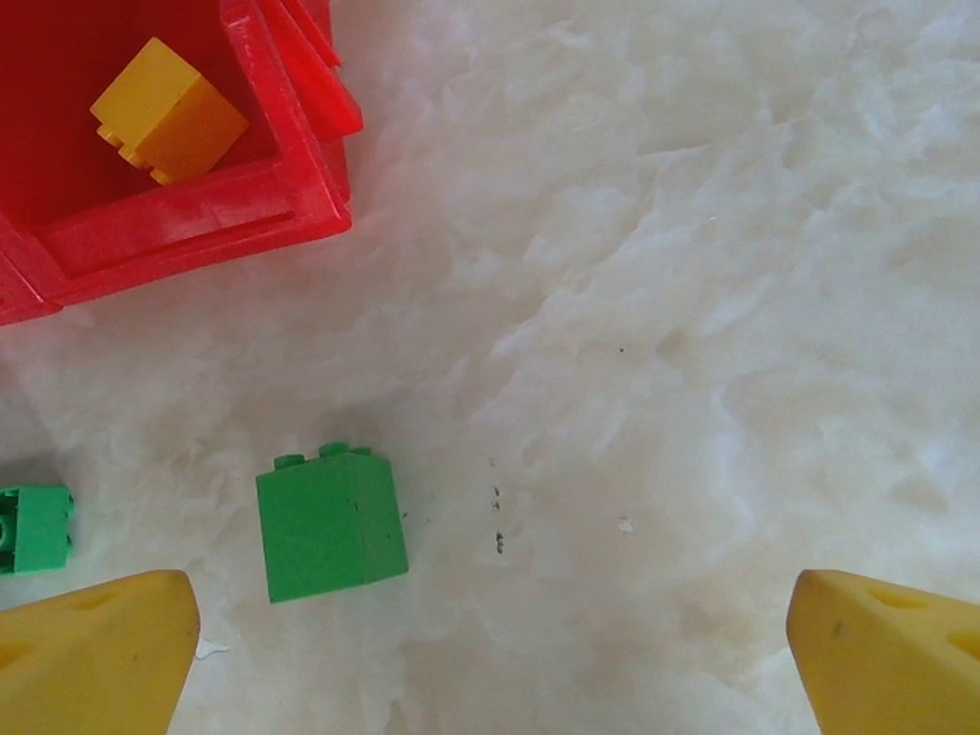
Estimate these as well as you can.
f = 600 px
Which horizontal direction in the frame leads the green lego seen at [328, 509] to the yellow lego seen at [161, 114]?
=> left
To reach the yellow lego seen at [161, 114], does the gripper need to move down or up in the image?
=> up
